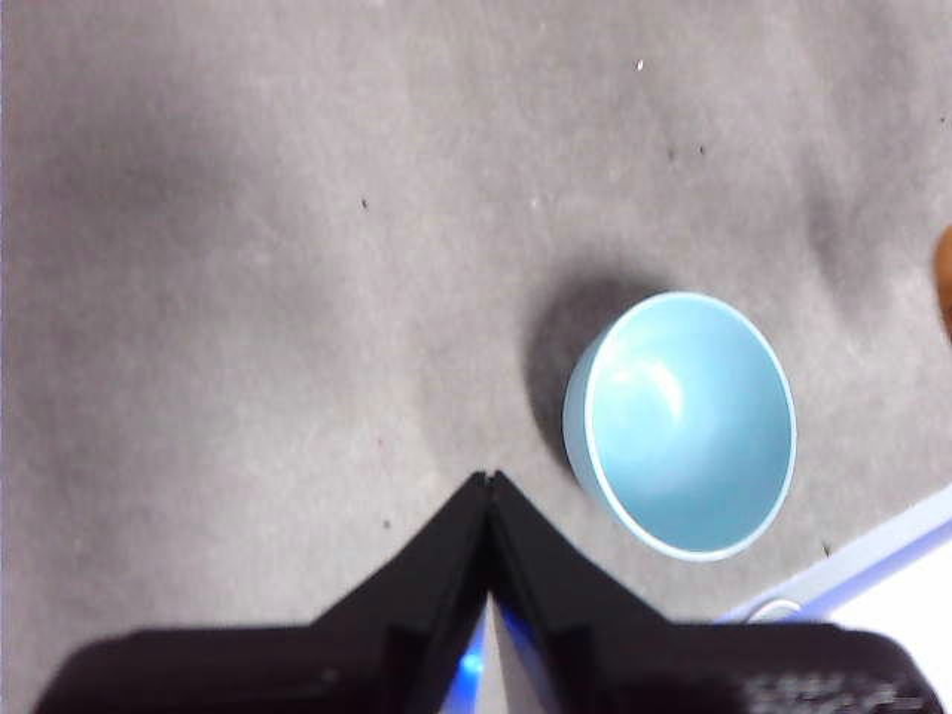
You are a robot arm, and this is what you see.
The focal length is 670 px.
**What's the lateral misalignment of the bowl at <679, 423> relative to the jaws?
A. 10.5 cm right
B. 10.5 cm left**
A.

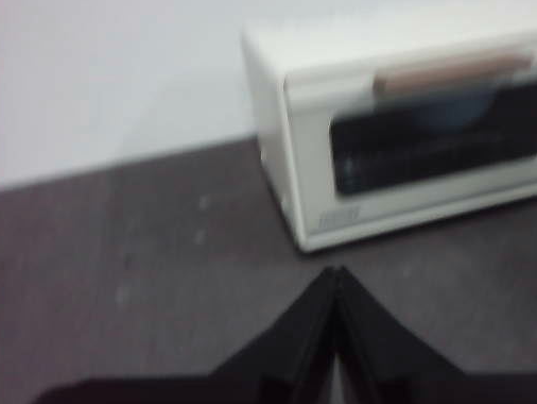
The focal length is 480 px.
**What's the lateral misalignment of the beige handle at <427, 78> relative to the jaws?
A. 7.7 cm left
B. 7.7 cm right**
B.

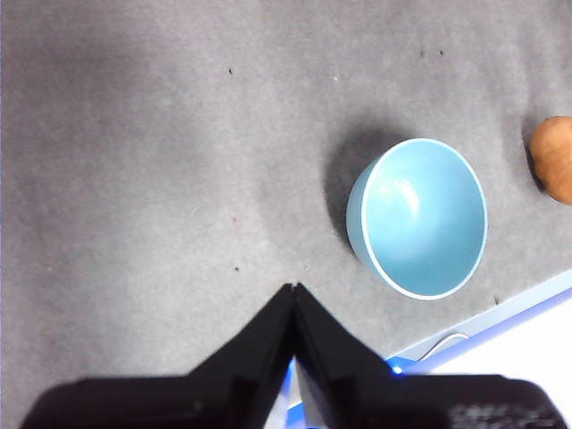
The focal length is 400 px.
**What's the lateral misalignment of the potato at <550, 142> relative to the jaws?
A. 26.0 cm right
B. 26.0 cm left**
A.

